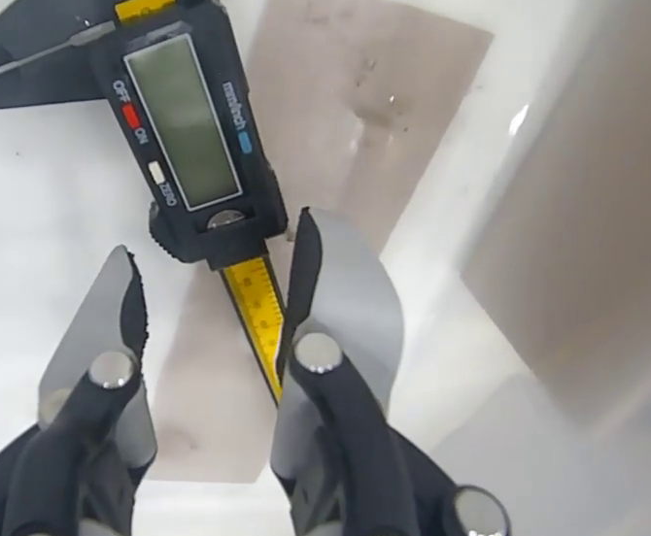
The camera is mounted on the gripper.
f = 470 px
### Depth of pixel (422, 394) minus depth of pixel (583, 355)? Give it in cm. A rough figure will do. Say it as you would aloud.
Eight centimetres.

### For this image, is pixel (426, 347) less than 10 centimetres away from the camera? Yes or no?
No.

### Pixel (394, 25) closer than pixel (205, 36)? Yes or no?
No.

### Estimate the real-world distance between pixel (422, 394) and pixel (177, 320). Give it in cm. A rough figure will do. Say it as you would aloud.
Twelve centimetres.

### From the camera's point of view, is pixel (177, 320) more than 40 centimetres away? Yes or no?
No.

